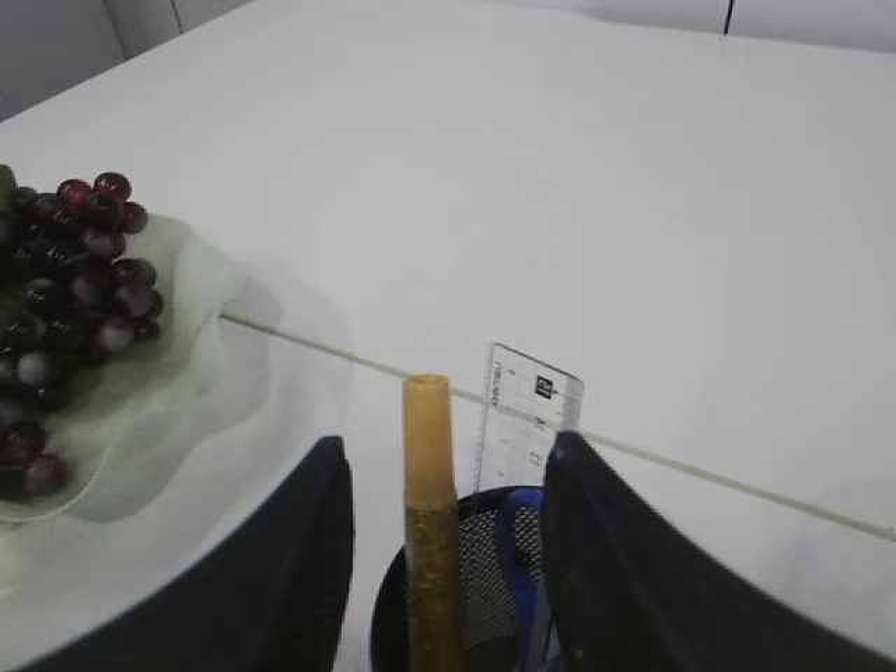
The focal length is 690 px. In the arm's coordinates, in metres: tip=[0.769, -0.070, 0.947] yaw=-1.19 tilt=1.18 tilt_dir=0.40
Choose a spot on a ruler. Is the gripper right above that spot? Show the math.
Ruler: pixel (522, 415)
Spot straight below the gripper: (453, 613)
Gap right in the image ≈ 0.022 m
Gap up in the image ≈ 0.043 m
Image right, in the arm's axes = (cos(yaw), sin(yaw)) = (cos(-1.19), sin(-1.19)) = (0.372, -0.928)
Image up, in the arm's axes = (-sin(yaw), cos(yaw)) = (0.928, 0.372)
Move = gap right * image right + gap up * image up = 0.022 * (0.372, -0.928) + 0.043 * (0.928, 0.372) = (0.048, -0.004) m
Target = tip + move = (0.769, -0.070) + (0.048, -0.004) = (0.817, -0.074) m
Distance to move = sqrt(0.048^2 + (-0.004)^2) = 0.048 m
Lined up (within 0.02 m)? 0.048 >= 0.02, so no
